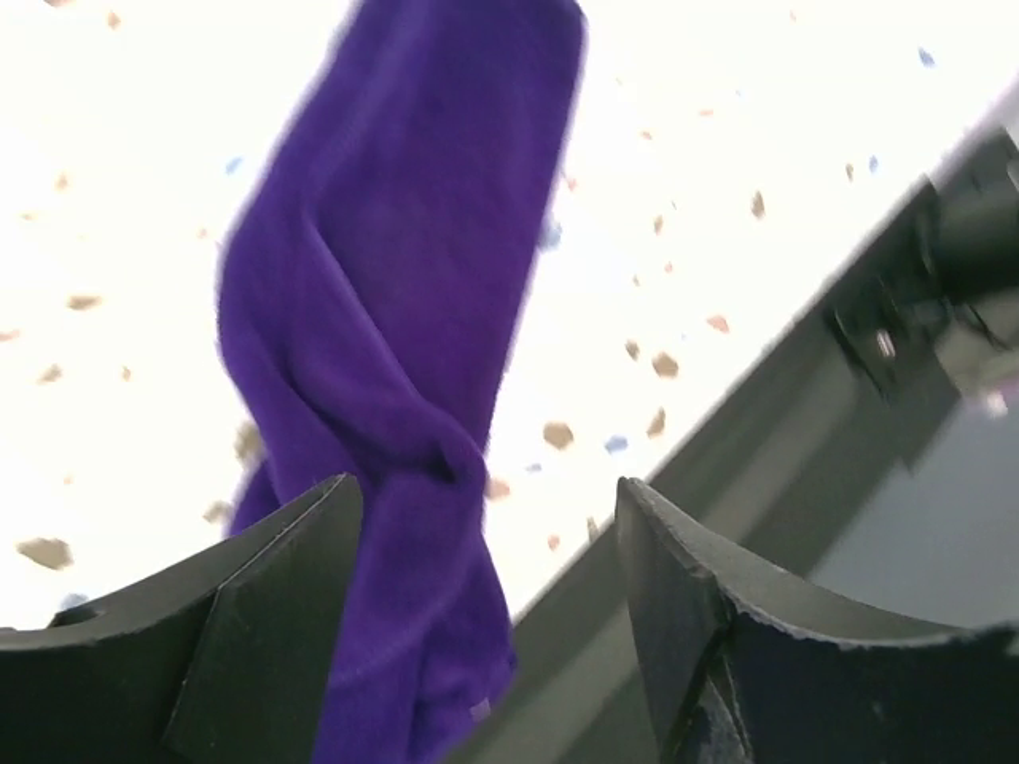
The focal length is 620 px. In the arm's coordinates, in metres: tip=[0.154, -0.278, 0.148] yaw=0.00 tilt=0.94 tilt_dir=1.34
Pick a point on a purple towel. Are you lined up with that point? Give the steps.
Purple towel: at (379, 255)
Spot straight below the gripper: (421, 465)
Offset right in the image ≈ -0.013 m
Offset up in the image ≈ 0.090 m
Image right, in the arm's axes = (cos(yaw), sin(yaw)) = (cos(0.00), sin(0.00)) = (1.000, 0.000)
Image up, in the arm's axes = (-sin(yaw), cos(yaw)) = (0.000, 1.000)
Move = offset right × image right + offset up × image up = -0.013 × (1.000, 0.000) + 0.090 × (0.000, 1.000) = (-0.013, 0.090) m
Goal = tip + move = (0.154, -0.278) + (-0.013, 0.090) = (0.141, -0.188) m
Distance to move = √((-0.013)² + 0.090²) = 0.091 m
Lined up (within 0.02 m)? 0.091 ≥ 0.02, so no
